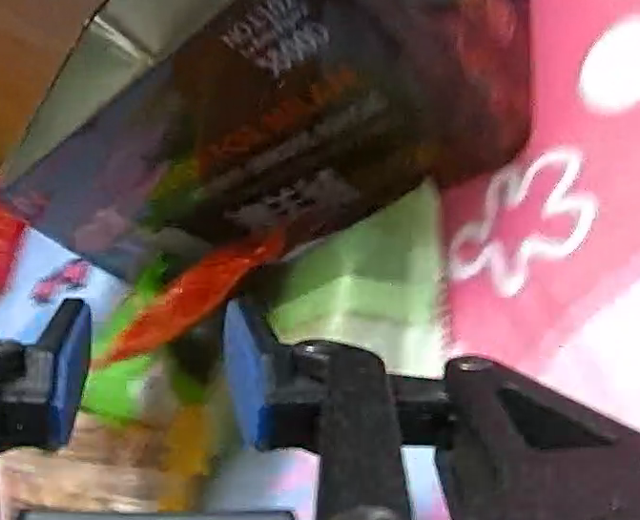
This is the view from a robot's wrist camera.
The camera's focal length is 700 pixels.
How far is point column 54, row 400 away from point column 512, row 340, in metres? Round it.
They're about 0.10 m apart.
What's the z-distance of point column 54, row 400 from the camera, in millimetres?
I'd estimate 90 mm.
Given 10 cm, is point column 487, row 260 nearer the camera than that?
no
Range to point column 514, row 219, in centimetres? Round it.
Its depth is about 16 cm.
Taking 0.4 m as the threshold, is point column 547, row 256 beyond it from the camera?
no
